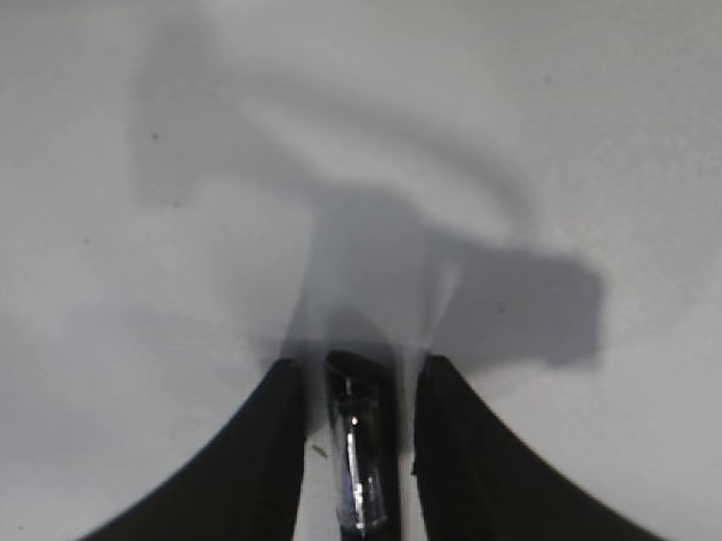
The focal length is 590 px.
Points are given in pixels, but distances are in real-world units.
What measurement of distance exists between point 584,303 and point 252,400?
0.066m

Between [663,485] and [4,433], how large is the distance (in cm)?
14.1

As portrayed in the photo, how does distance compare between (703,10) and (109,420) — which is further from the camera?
(109,420)

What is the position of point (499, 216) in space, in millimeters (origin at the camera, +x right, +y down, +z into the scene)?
(26, -10, 111)

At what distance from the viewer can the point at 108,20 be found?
103 mm

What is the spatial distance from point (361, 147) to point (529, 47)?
0.113 feet

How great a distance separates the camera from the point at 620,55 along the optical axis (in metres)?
0.103

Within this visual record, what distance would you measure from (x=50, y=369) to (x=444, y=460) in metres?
0.084

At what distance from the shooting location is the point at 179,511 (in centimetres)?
7.0

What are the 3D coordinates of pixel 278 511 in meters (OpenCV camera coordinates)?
(-0.012, 0.036, 0.090)

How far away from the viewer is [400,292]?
0.382 ft

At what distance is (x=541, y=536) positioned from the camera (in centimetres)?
6.4

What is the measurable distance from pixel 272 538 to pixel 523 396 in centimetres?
6.0

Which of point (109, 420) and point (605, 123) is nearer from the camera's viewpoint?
point (605, 123)

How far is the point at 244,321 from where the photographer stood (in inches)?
4.69

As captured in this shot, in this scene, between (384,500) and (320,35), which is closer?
(320,35)

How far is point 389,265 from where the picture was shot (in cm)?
11.5

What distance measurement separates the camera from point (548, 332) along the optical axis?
4.64 inches

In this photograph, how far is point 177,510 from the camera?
7.0 centimetres

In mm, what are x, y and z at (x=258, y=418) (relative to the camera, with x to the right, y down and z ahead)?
(-16, 23, 92)
